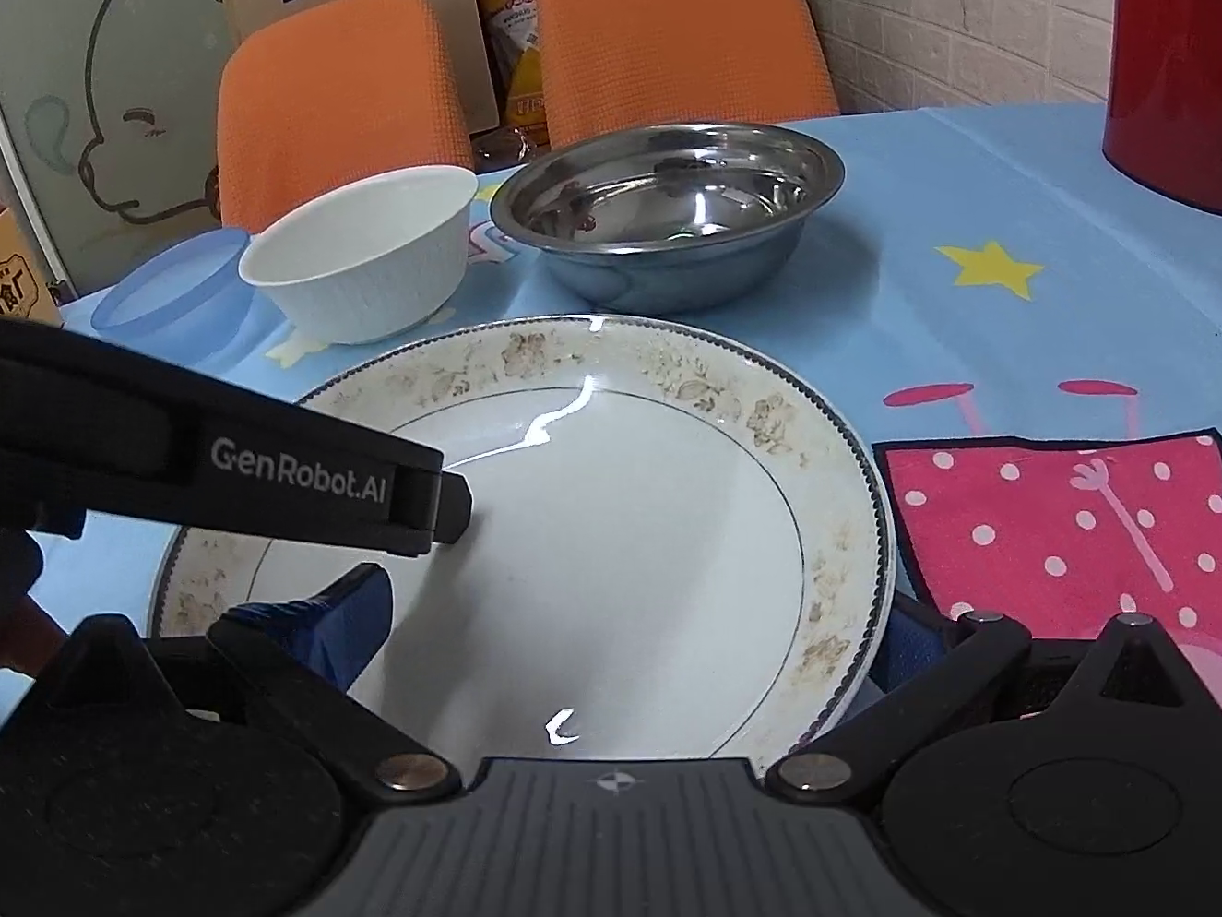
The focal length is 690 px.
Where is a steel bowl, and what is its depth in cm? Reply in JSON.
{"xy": [663, 219], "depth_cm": 32.0}
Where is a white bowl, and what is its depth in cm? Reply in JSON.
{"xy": [401, 219], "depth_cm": 34.0}
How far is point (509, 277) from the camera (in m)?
0.323
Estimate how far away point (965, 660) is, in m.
0.075
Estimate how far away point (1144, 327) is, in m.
0.222
